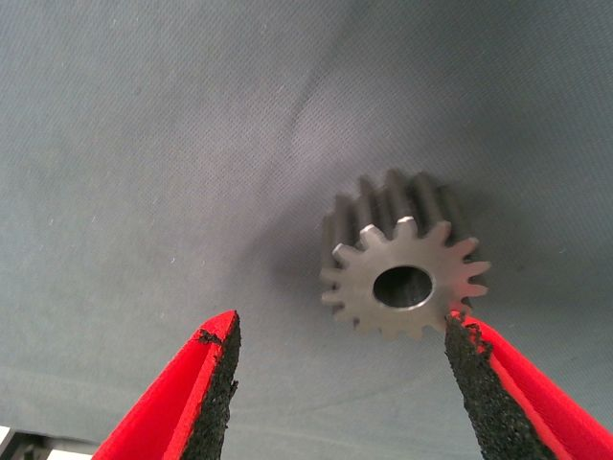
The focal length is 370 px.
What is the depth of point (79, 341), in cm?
14.8
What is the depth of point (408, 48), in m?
0.08
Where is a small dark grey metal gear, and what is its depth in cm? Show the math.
Pixel: (379, 234)
Opposite edges: (323, 251), (474, 257)
Size in pixels = √((474 - 323)² + (257 - 251)²) = 151 px
Actual size ≈ 3.5 cm
Depth = focal length · actual size / size in pixels = 370 · 3.5 / 151 = 8.6 cm
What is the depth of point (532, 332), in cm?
13.1
